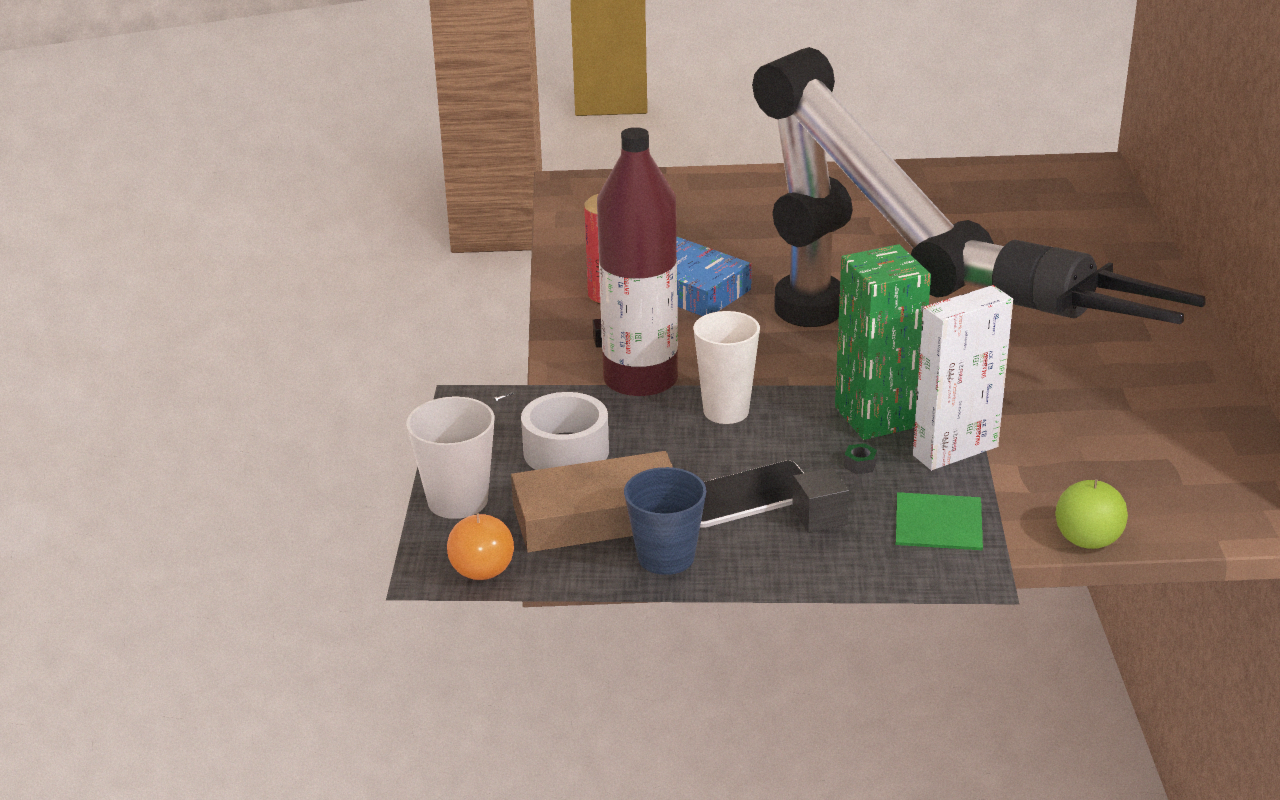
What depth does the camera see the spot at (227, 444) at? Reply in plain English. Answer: The depth of the spot at (227, 444) is 3.33 m.
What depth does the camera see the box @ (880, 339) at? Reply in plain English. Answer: The depth of the box @ (880, 339) is 2.00 m.
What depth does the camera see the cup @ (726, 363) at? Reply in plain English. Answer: The depth of the cup @ (726, 363) is 2.04 m.
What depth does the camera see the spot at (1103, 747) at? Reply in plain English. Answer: The depth of the spot at (1103, 747) is 2.63 m.
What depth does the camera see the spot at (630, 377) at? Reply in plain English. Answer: The depth of the spot at (630, 377) is 2.13 m.
